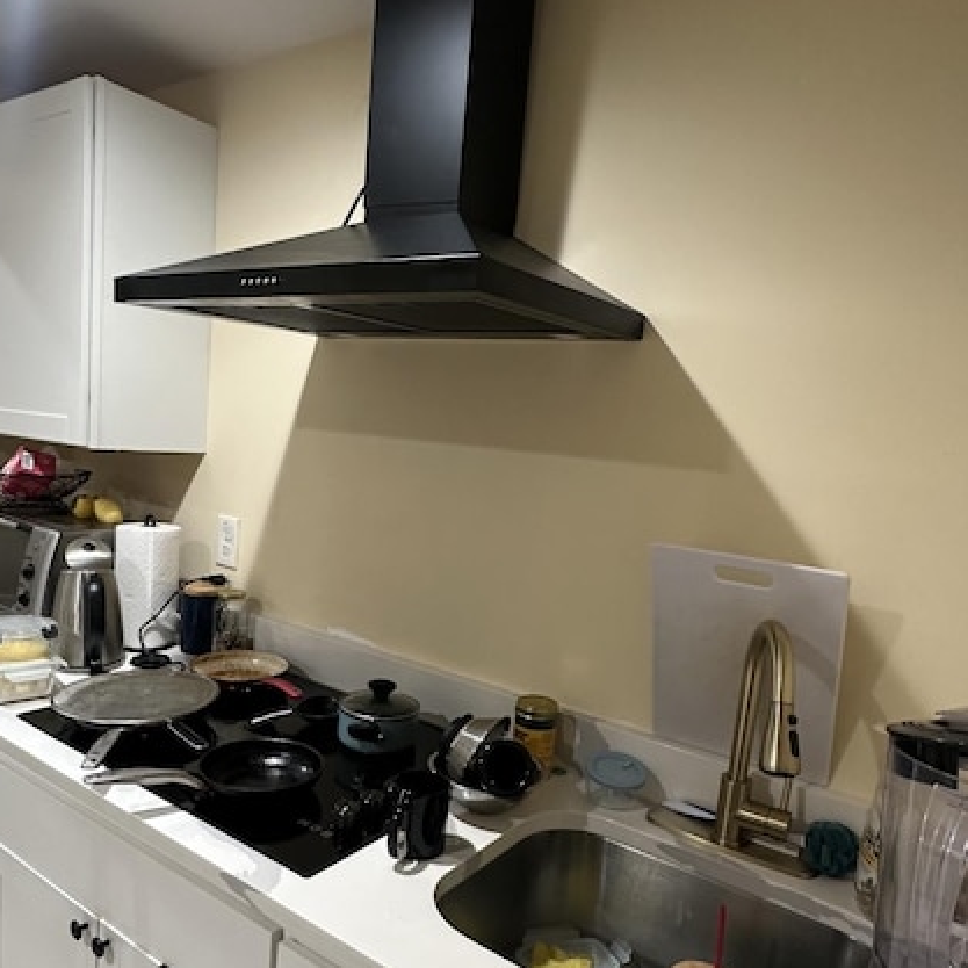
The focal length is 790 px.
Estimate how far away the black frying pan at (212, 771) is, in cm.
132.0
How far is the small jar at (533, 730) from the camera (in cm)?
141.5
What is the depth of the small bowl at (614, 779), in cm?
134.9
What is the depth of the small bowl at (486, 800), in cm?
124.2
